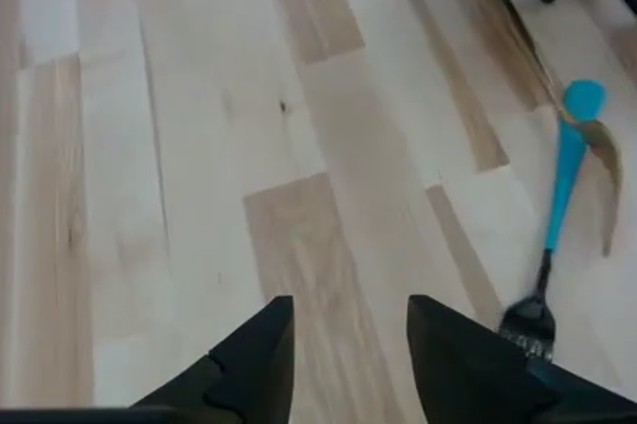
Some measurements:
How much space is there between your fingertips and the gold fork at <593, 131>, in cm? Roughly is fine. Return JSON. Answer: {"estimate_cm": 19}
